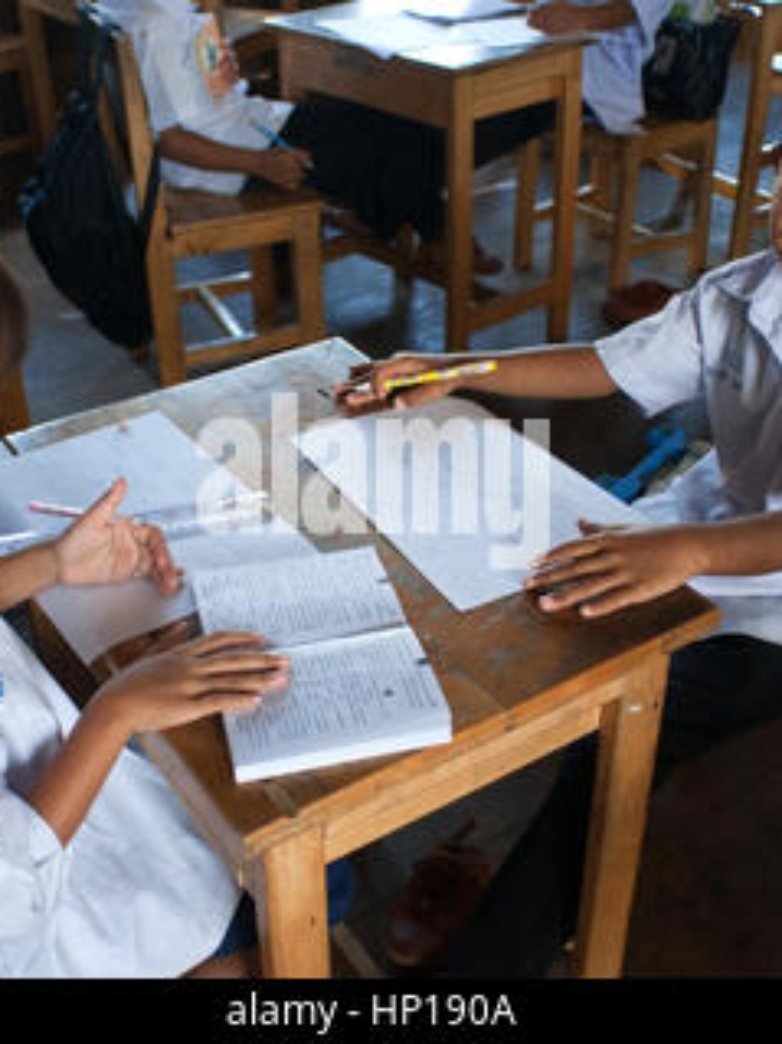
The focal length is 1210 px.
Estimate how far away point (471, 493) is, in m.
1.219
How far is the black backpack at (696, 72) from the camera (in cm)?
306.7
